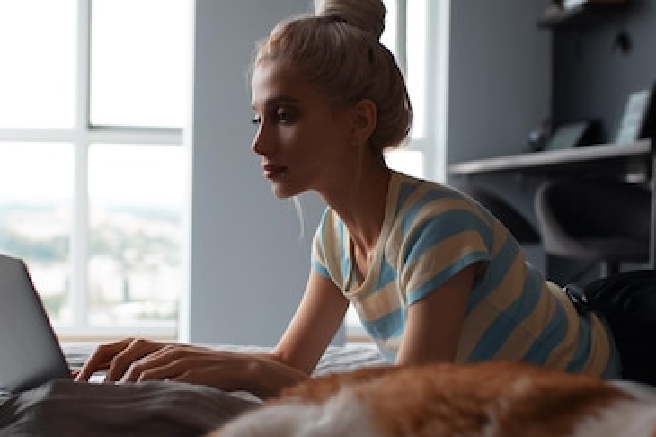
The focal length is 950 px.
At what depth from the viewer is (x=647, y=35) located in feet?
14.8

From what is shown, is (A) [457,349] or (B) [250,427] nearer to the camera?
(B) [250,427]

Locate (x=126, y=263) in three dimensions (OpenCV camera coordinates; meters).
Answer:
(-1.15, 0.26, 5.38)

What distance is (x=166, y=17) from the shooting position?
5402 mm

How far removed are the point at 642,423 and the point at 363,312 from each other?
845mm

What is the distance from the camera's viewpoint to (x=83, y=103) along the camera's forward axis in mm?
5241

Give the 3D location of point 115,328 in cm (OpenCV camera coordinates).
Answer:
(-120, 62, 534)

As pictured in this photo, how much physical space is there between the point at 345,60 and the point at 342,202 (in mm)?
241

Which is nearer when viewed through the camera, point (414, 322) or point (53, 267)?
point (414, 322)

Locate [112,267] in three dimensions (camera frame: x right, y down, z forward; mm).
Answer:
(-1228, 276, 5358)

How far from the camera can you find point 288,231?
13.8 feet

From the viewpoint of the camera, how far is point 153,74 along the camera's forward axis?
17.6 ft

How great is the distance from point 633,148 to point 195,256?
1.94 m

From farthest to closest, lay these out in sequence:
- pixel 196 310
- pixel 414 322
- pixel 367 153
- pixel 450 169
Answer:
pixel 450 169, pixel 196 310, pixel 367 153, pixel 414 322

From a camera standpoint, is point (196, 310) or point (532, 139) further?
point (532, 139)

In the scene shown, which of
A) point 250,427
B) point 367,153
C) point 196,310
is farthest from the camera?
point 196,310

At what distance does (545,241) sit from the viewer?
3.89 meters

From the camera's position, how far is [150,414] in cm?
117

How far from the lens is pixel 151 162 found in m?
5.37

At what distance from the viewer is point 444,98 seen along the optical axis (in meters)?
5.19

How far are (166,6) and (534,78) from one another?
2112 mm

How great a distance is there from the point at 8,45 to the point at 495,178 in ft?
9.18

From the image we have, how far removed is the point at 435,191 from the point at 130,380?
56 centimetres
